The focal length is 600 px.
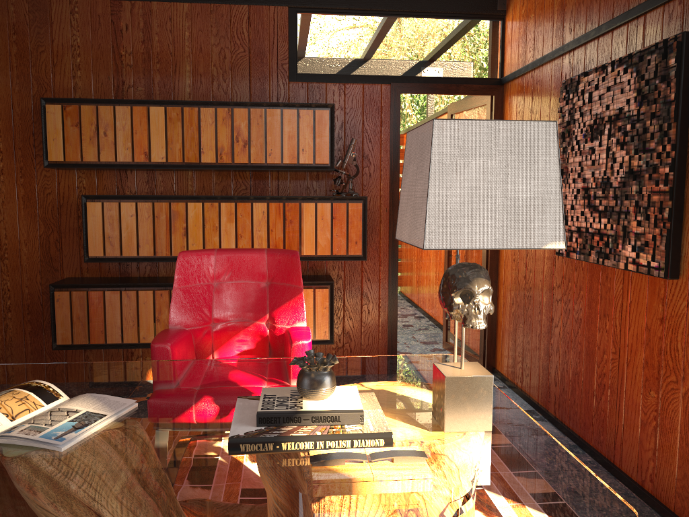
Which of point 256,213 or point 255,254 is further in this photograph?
point 256,213

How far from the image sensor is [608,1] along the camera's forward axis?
2.64 m

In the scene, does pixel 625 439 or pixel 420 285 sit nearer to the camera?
pixel 625 439

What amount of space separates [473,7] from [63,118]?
102 inches

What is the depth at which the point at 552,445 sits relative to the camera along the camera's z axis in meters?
1.37

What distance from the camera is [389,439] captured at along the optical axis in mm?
1341

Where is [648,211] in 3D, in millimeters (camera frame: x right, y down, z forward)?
(1151, -180, 2261)

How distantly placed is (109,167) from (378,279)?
178 centimetres

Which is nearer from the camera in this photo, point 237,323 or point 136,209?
point 237,323

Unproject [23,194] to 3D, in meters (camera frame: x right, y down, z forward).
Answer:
(-1.97, -0.39, 3.67)

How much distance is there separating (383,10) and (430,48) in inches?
15.0

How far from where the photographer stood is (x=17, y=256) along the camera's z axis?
12.1 feet

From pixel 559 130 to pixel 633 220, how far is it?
940mm

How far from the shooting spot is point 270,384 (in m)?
1.81

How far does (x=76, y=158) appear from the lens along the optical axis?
3.37 m

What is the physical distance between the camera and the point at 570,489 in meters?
1.17

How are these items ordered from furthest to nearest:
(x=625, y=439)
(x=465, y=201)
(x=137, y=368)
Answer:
(x=625, y=439), (x=137, y=368), (x=465, y=201)

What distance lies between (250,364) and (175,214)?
1.70 m

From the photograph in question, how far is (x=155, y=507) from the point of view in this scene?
1.09m

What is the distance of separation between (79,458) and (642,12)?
2.49 meters

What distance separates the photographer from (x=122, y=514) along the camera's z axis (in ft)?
3.51

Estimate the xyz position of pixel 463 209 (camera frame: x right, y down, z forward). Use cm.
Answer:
(25, -10, 126)

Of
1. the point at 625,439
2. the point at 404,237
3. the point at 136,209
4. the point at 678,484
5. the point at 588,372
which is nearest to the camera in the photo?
the point at 404,237
